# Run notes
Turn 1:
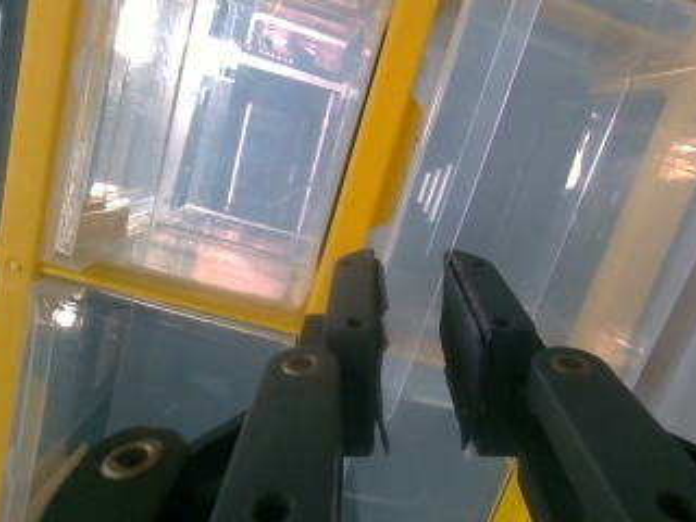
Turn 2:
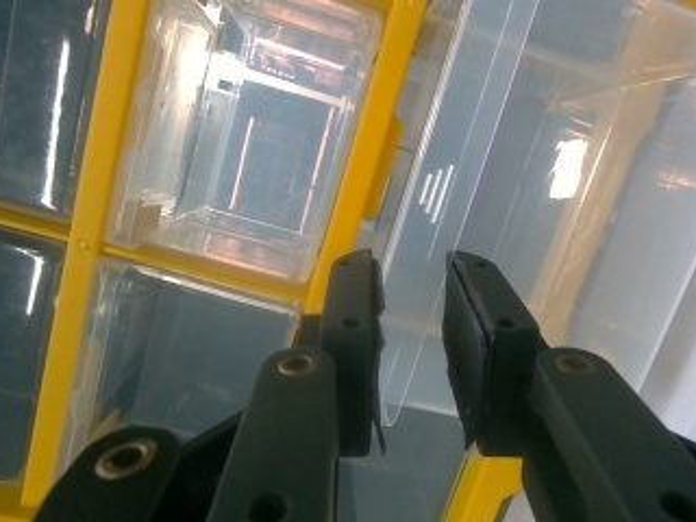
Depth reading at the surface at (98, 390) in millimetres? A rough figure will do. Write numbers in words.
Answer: One hundred ninety-eight millimetres
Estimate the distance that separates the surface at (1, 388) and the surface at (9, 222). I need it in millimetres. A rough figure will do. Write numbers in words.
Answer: One hundred eleven millimetres
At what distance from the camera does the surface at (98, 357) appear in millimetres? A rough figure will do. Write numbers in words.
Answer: One hundred ninety millimetres
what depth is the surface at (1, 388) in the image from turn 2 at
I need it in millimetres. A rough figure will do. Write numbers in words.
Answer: Two hundred forty-three millimetres
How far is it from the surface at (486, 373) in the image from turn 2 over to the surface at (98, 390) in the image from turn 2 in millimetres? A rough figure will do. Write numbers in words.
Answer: One hundred eighty-one millimetres
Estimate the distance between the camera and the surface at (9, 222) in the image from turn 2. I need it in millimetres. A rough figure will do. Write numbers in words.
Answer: One hundred eighty-one millimetres
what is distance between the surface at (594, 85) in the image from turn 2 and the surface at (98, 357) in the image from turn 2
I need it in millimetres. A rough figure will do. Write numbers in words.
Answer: Two hundred sixteen millimetres
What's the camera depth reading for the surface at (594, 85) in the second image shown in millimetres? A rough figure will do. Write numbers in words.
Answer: One hundred sixty-eight millimetres
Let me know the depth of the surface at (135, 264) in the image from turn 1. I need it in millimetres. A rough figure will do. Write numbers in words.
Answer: One hundred fifty-seven millimetres
